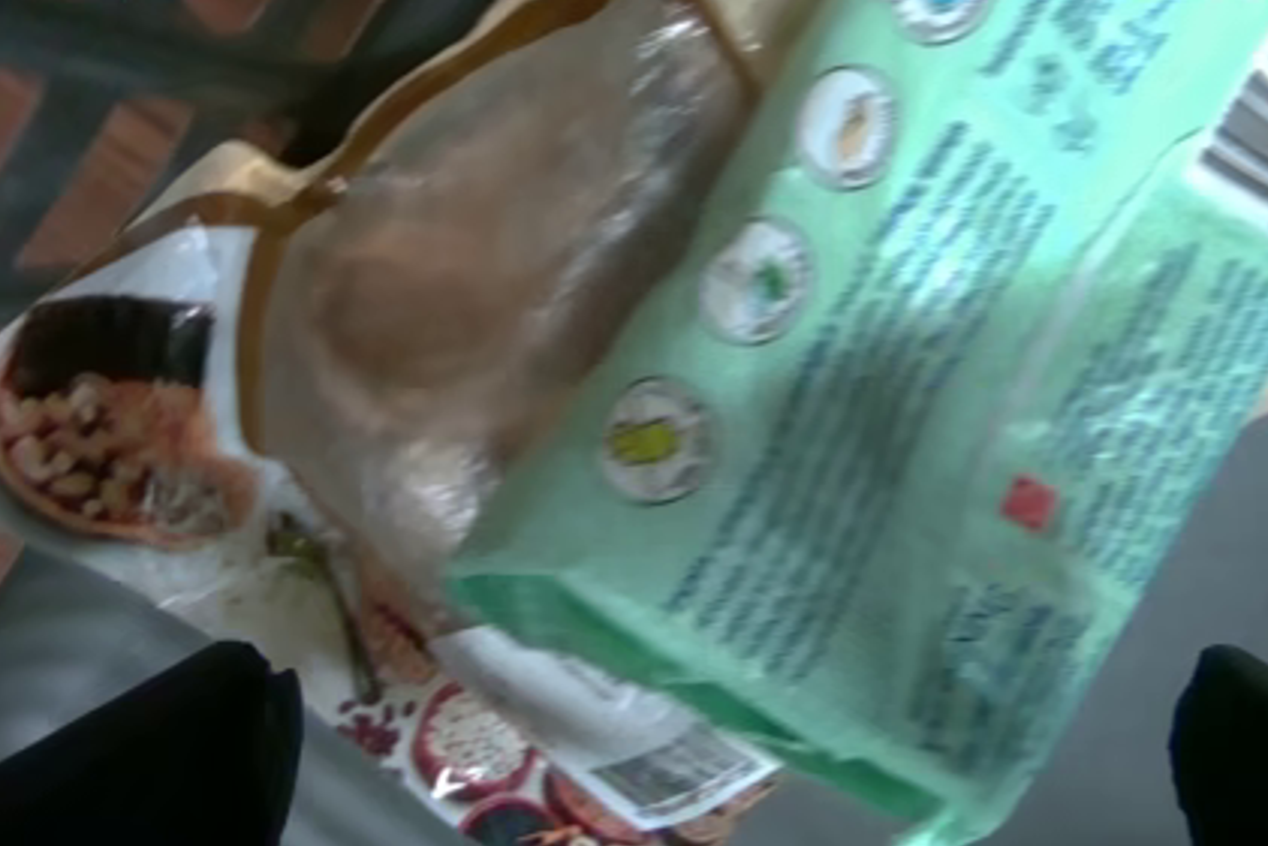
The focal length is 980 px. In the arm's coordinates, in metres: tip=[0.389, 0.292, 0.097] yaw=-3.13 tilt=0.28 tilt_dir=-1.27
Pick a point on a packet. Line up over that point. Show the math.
Packet: at (841, 513)
Spot straight below the gripper: (697, 672)
Error right in the image ~ 0.015 m
Error up in the image ~ 0.015 m
Image right, in the arm's axes = (cos(yaw), sin(yaw)) = (cos(-3.13), sin(-3.13)) = (-1.000, -0.012)
Image up, in the arm's axes = (-sin(yaw), cos(yaw)) = (0.012, -1.000)
Move = error right * image right + error up * image up = 0.015 * (-1.000, -0.012) + 0.015 * (0.012, -1.000) = (-0.015, -0.015) m
Goal = tip + move = (0.389, 0.292) + (-0.015, -0.015) = (0.374, 0.277) m
Distance to move = sqrt((-0.015)**2 + (-0.015)**2) = 0.021 m
Already lined up (within 0.02 m)? 0.021 >= 0.02, so no
